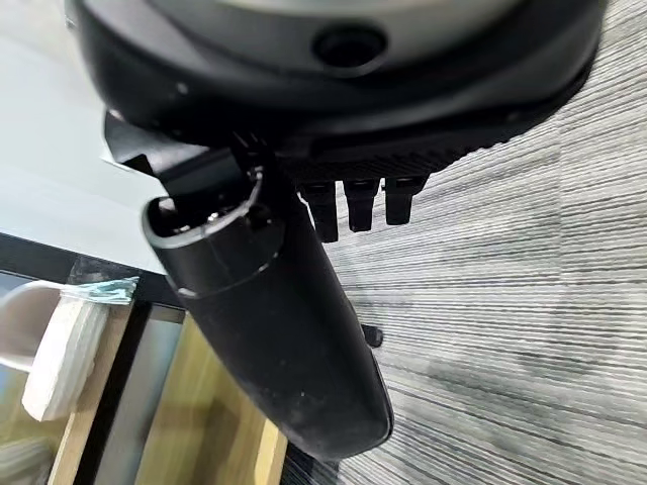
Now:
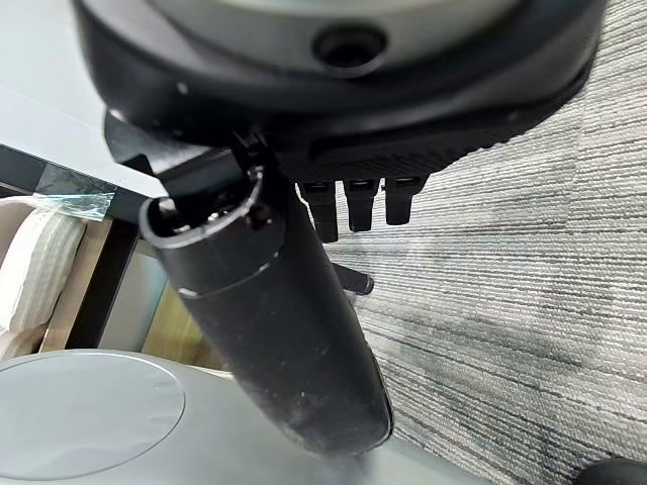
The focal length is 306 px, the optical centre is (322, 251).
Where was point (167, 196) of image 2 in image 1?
on the gripper
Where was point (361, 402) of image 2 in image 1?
on the gripper
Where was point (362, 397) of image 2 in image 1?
on the gripper
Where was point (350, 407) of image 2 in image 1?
on the gripper
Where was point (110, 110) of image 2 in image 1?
on the gripper
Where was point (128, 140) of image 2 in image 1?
on the gripper
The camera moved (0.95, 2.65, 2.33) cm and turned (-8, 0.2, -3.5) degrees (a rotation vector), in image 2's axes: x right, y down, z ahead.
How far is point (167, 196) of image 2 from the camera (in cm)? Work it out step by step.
In image 1: it moves with the camera, so can't triangulate
Estimated depth: about 6.2 cm
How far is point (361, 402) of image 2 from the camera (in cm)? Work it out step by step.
In image 1: it moves with the camera, so can't triangulate
Estimated depth: about 9.2 cm
